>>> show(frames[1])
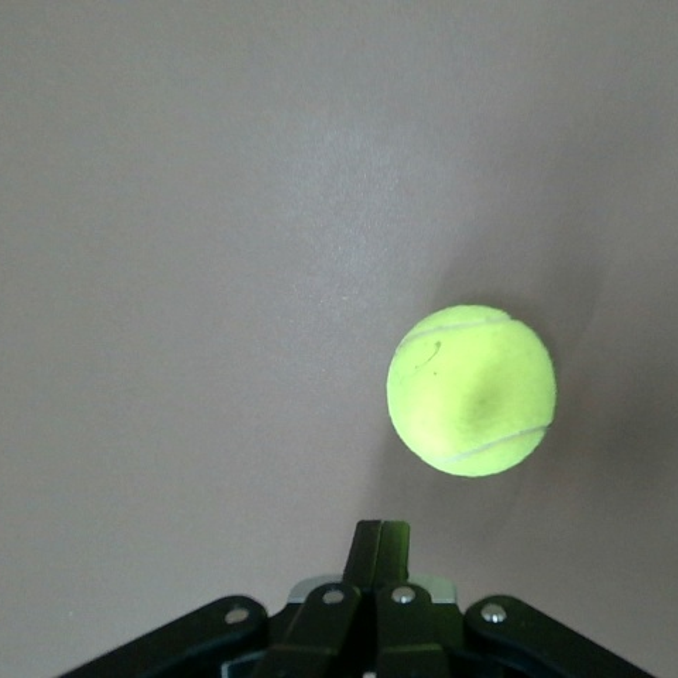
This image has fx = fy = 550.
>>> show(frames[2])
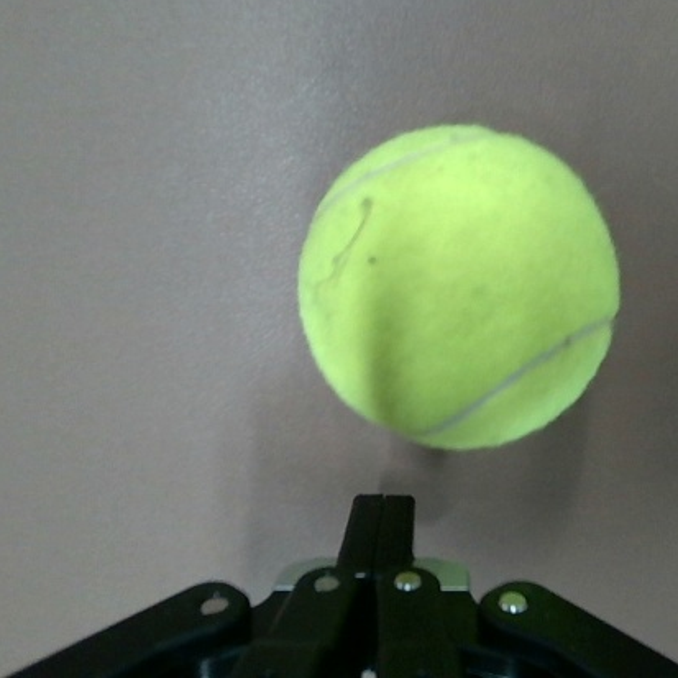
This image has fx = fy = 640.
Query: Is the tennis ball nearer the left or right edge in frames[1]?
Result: Right
